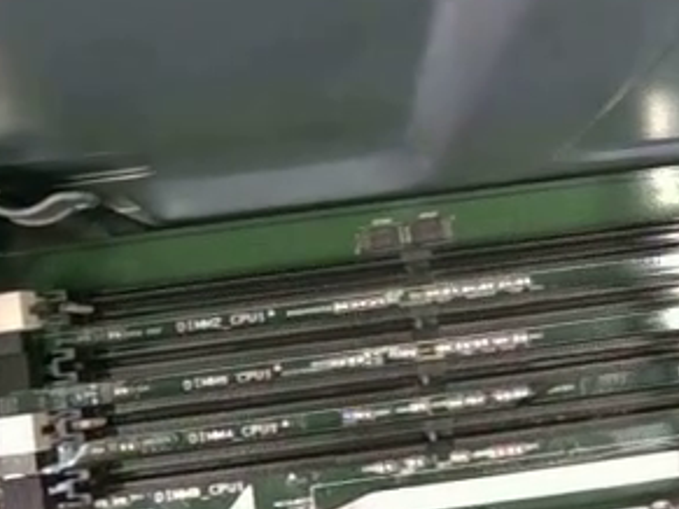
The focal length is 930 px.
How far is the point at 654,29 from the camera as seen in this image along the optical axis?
10.3 cm

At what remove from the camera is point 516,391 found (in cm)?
16.7

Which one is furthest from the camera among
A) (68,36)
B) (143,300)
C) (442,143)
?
(143,300)

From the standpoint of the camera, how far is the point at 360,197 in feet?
0.569

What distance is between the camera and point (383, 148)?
0.151m

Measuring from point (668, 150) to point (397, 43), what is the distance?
0.084 m

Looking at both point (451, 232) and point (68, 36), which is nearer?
point (68, 36)

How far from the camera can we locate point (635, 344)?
0.168 meters

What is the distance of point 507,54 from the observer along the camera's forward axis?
108mm

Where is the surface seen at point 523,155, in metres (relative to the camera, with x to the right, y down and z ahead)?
(0.031, -0.017, 0.157)

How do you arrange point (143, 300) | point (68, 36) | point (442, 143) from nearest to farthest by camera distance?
point (68, 36) → point (442, 143) → point (143, 300)

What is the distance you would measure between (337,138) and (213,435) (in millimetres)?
60

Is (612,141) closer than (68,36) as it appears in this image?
No

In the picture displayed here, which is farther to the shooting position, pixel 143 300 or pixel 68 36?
pixel 143 300

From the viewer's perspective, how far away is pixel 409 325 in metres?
0.169

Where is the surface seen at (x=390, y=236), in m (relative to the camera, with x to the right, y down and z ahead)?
(0.010, -0.003, 0.171)

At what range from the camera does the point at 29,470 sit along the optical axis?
15.5 centimetres

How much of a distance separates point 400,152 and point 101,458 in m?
0.075

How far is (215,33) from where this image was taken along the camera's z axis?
96mm

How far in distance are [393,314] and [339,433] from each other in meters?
0.024

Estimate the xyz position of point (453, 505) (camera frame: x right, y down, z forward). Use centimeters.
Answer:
(2.1, 4.6, 16.5)

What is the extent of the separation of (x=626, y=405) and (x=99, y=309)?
97 mm
